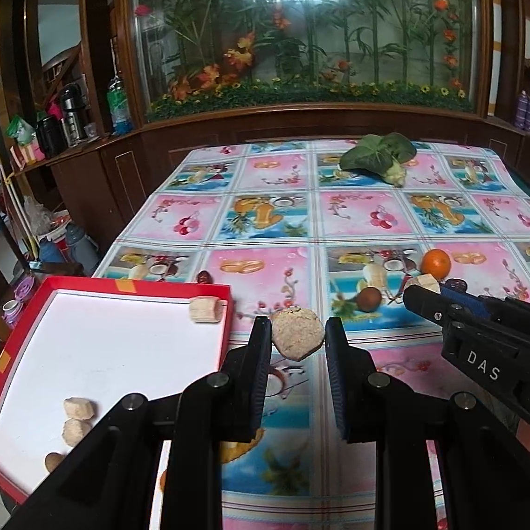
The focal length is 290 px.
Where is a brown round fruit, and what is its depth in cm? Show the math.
Pixel: (369, 298)
Endpoints: (359, 310), (378, 289)
Size in the image = √((378 - 359)² + (310 - 289)²) = 28 px
Physical size ≈ 2.8 cm
Depth = focal length × physical size / size in the image = 290 × 2.8 / 28 = 29.0 cm
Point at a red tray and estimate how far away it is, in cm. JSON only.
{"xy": [99, 347], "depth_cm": 23.0}
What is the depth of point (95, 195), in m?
1.268
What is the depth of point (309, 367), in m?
0.234
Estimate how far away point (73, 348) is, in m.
0.223
